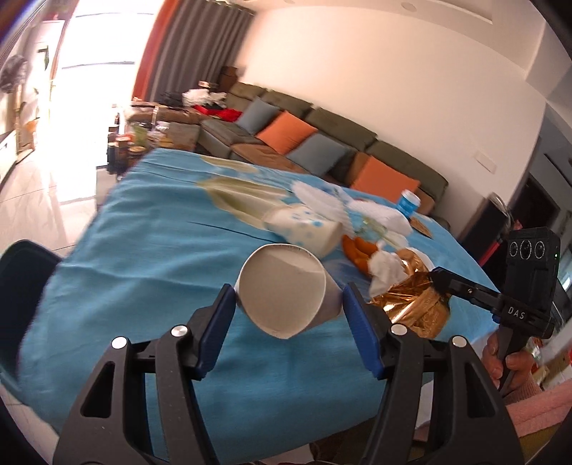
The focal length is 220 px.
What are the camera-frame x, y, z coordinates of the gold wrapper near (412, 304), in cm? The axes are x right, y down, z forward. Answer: (9.5, 5.7, 14.3)
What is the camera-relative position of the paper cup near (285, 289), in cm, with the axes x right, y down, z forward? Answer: (-0.2, 3.0, 10.6)
